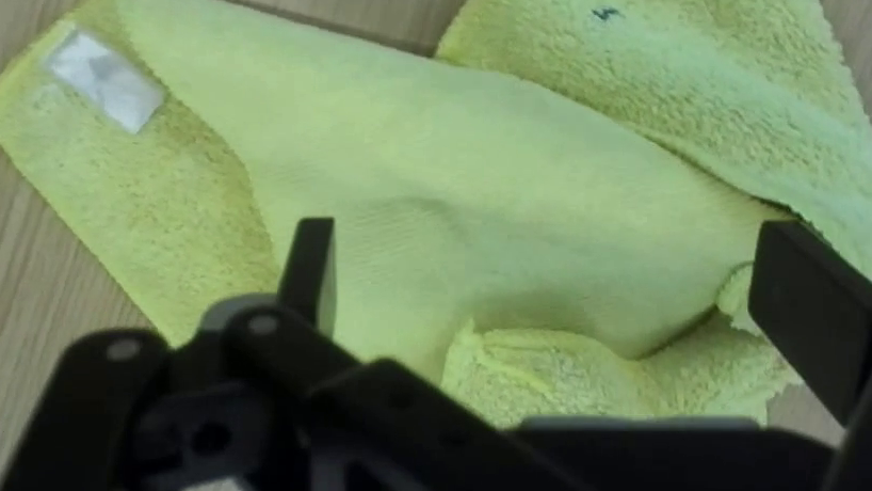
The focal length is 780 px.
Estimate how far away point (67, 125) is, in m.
0.25
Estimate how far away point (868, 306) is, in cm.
12.5
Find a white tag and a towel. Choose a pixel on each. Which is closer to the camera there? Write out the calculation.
White tag: pixel (85, 64), depth ≈ 25.0 cm
Towel: pixel (550, 171), depth ≈ 20.3 cm
Depths: 20.3 < 25.0
Closer: towel
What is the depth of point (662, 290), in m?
0.22
